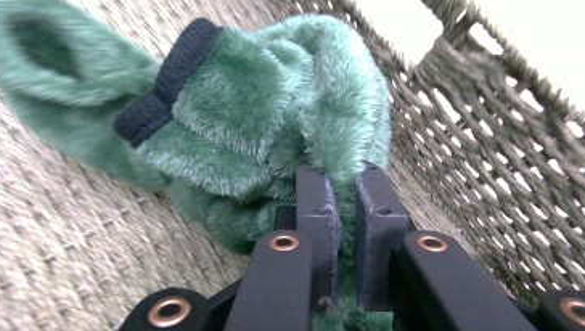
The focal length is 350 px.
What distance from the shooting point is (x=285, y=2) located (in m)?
0.22

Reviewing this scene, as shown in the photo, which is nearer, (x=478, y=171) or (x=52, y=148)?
(x=478, y=171)

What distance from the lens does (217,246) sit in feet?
0.64

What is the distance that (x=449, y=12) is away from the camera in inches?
4.86

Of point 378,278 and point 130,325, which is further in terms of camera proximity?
point 378,278

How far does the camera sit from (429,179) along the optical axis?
206mm

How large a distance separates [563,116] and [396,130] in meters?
0.10

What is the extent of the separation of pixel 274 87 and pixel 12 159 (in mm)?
176

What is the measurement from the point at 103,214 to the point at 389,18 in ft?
0.75

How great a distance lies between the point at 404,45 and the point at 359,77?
7.8cm

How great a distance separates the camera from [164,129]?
0.11 m

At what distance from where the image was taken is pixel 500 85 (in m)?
0.12

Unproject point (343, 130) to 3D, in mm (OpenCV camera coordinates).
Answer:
(14, -10, 99)

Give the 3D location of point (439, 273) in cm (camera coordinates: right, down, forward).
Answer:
(2.6, 2.0, 6.2)

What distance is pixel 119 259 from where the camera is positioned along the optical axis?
0.19 metres

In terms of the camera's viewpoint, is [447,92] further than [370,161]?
Yes

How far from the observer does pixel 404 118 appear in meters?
0.19

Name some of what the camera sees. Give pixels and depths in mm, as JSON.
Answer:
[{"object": "green garment", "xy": [270, 110], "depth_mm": 108}, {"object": "basket wall", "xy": [510, 148], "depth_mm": 139}]
